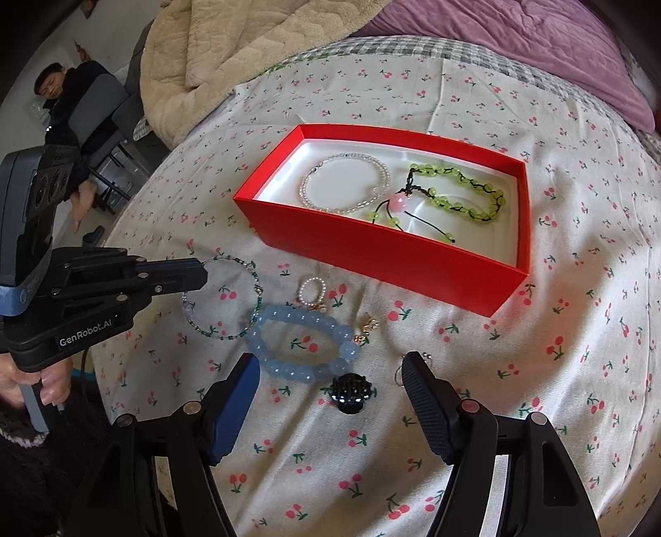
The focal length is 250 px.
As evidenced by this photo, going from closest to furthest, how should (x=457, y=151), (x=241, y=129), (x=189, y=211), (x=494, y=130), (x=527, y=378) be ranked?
(x=527, y=378) < (x=457, y=151) < (x=494, y=130) < (x=189, y=211) < (x=241, y=129)

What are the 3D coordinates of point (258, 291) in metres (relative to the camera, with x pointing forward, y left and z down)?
(0.185, 0.054, 0.000)

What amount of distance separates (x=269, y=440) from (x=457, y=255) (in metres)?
0.149

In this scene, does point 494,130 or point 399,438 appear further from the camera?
point 494,130

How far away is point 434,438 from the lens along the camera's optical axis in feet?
0.232

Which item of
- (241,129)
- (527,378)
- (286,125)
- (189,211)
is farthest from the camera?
(241,129)

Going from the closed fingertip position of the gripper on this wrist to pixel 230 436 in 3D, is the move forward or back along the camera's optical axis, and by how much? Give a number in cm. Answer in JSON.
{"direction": "back", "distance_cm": 5.7}

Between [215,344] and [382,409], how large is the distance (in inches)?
4.96

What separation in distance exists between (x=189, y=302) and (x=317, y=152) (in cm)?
16.4

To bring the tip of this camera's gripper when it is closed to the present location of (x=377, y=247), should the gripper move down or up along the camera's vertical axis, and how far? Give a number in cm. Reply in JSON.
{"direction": "up", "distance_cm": 5.9}

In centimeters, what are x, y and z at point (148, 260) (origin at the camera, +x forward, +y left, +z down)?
(24.3, 21.7, -3.6)

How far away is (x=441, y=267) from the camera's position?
119 mm

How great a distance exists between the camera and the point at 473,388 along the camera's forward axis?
0.125 metres

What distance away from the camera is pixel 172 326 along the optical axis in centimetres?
18.9

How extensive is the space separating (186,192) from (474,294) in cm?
34.1

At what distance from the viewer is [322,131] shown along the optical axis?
0.174 metres

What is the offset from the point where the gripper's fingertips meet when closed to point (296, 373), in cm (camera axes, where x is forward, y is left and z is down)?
(2.4, 2.3, 1.6)

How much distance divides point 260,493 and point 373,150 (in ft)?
0.814

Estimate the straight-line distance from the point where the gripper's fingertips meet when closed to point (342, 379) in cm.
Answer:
1.7

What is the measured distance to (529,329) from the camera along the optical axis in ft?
0.406

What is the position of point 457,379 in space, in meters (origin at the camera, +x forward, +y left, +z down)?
(0.131, -0.074, 0.053)

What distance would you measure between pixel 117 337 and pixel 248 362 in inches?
8.93

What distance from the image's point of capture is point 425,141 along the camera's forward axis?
14.4 cm

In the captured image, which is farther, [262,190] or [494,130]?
[494,130]

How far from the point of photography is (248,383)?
9.6 centimetres

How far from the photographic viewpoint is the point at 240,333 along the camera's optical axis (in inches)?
6.89
